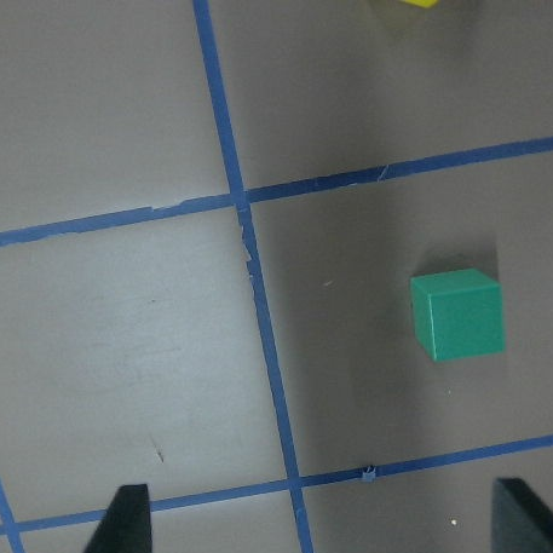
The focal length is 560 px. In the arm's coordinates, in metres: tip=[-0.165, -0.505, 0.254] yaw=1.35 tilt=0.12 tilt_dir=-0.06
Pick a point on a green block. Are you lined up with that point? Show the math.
Green block: at (456, 305)
Spot straight below the gripper: (284, 290)
Offset right in the image ≈ 0.110 m
Offset up in the image ≈ -0.002 m
Image right, in the arm's axes = (cos(yaw), sin(yaw)) = (cos(1.35), sin(1.35)) = (0.219, 0.976)
Image up, in the arm's axes = (-sin(yaw), cos(yaw)) = (-0.976, 0.219)
Move = offset right × image right + offset up × image up = 0.110 × (0.219, 0.976) + (-0.002) × (-0.976, 0.219) = (0.026, 0.107) m
Goal = tip + move = (-0.165, -0.505) + (0.026, 0.107) = (-0.139, -0.398) m
Distance to move = √(0.026² + 0.107²) = 0.110 m
Lined up (within 0.02 m)? 0.110 ≥ 0.02, so no
